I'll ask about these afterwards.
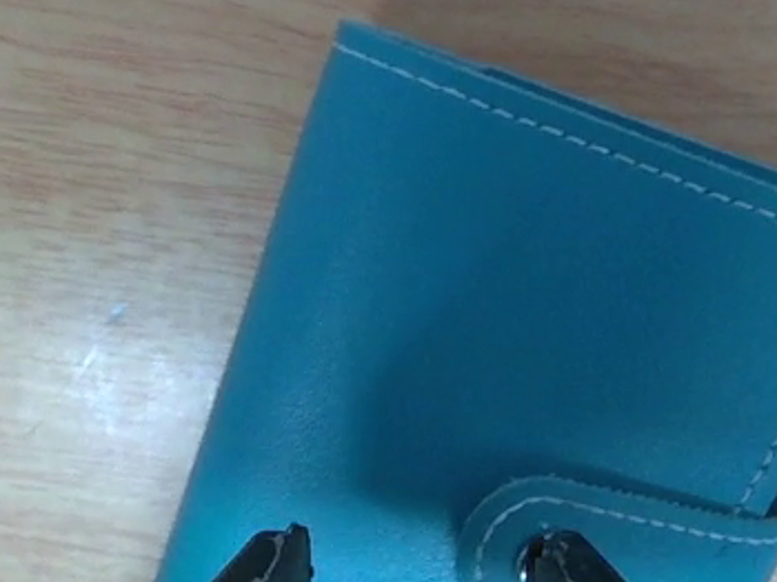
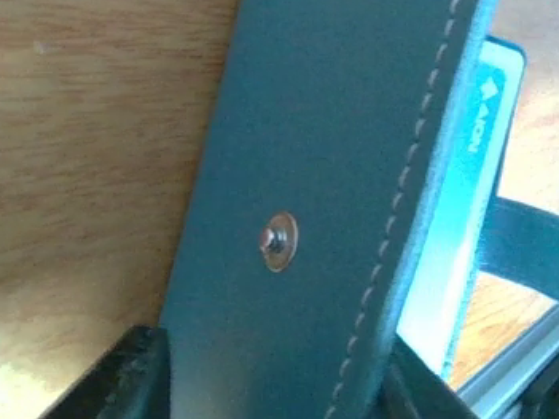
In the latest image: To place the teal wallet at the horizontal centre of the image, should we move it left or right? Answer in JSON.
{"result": "left"}
